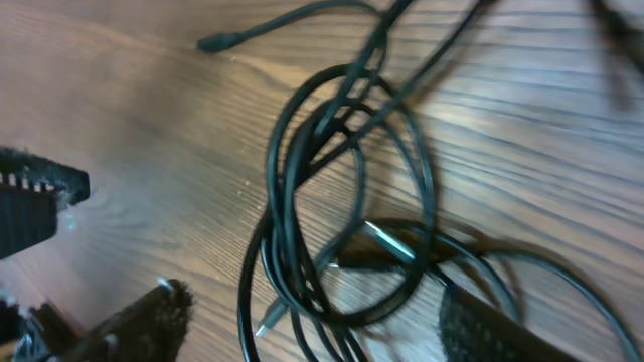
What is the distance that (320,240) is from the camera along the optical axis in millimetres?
206

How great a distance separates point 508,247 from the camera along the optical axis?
0.501 ft

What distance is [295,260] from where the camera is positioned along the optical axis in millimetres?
141

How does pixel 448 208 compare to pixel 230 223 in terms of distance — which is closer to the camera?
pixel 448 208

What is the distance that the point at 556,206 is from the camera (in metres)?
0.142

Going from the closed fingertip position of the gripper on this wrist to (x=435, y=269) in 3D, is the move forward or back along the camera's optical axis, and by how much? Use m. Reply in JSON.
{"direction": "forward", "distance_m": 0.074}

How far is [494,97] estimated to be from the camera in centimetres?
15.1

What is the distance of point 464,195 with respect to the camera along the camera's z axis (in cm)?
16.1

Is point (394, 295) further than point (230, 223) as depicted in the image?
No

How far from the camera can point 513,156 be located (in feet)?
0.488

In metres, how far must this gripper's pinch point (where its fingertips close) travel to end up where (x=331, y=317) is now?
0.062

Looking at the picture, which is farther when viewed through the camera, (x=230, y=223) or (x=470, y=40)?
(x=230, y=223)

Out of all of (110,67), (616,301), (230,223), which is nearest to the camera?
(616,301)

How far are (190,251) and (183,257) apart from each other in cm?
1.2

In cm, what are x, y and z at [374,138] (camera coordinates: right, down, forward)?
(3.1, -2.3, 18.2)

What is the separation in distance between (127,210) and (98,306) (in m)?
0.139

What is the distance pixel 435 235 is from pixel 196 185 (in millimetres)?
185

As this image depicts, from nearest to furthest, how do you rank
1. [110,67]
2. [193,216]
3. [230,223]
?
[230,223] < [193,216] < [110,67]

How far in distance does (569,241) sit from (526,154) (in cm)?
4.2

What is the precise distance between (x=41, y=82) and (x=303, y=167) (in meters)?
0.423

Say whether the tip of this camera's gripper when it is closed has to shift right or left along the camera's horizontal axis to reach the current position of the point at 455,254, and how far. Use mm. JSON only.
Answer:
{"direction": "right", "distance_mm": 69}

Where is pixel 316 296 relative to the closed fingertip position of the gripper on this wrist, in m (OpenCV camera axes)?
(-0.001, 0.019, 0.055)

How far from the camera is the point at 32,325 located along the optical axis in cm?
41.1

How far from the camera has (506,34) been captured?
0.146 m

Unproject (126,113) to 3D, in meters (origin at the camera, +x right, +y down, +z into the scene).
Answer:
(-0.180, -0.062, 0.303)

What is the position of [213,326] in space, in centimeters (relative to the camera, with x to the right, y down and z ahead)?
(-8.6, 12.1, 26.6)

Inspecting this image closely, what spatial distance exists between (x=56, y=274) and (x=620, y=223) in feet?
1.807
